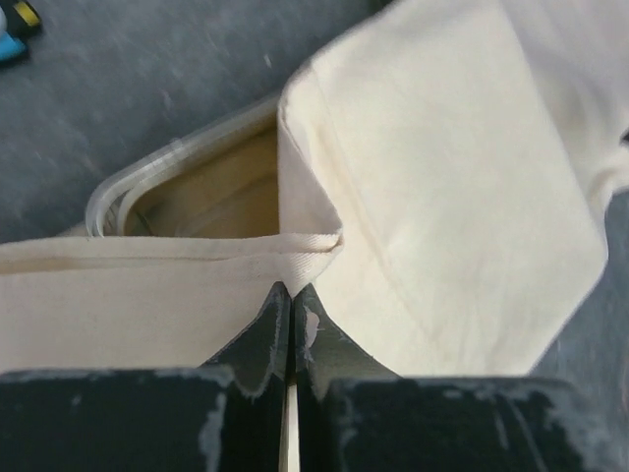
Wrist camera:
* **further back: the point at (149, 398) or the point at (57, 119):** the point at (57, 119)
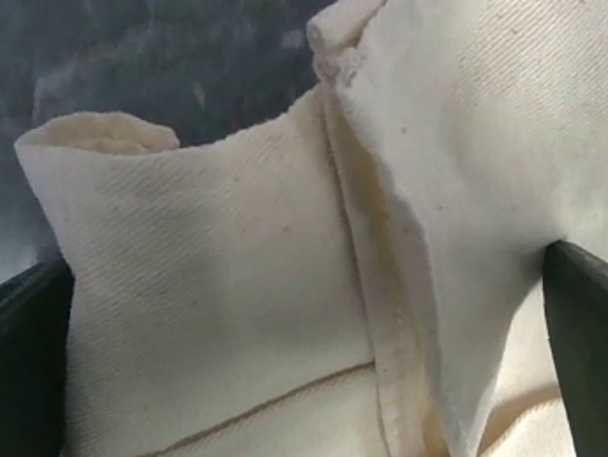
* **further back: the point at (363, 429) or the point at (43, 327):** the point at (363, 429)
